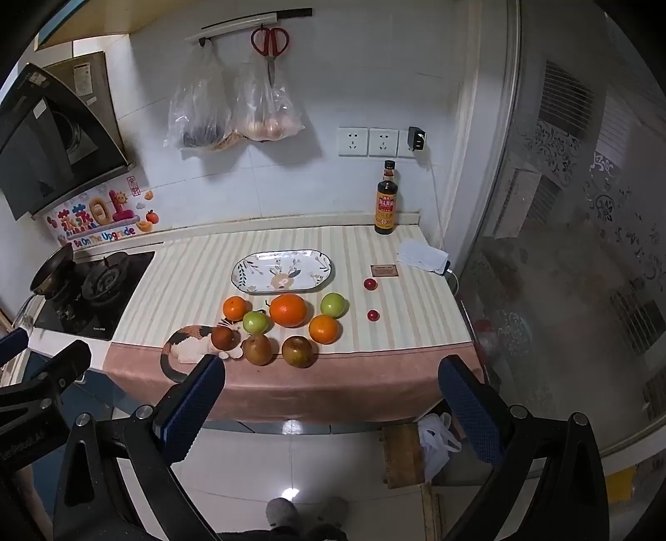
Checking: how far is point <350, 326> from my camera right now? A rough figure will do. 59 cm.
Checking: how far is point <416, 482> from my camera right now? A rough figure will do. 75 cm.
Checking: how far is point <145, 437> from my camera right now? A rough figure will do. 5 cm.
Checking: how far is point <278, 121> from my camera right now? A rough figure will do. 53 cm.
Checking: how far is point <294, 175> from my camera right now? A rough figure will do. 74 cm.
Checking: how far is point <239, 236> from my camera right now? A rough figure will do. 85 cm.
